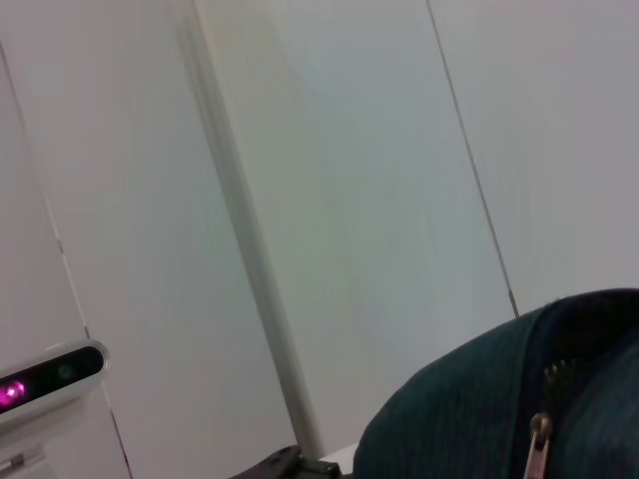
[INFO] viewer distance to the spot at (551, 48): 47.4cm
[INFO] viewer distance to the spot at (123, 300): 124.7cm
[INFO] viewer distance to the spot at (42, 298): 123.4cm
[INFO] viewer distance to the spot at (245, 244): 128.5cm
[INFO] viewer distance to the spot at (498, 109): 54.5cm
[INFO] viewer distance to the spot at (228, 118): 120.1cm
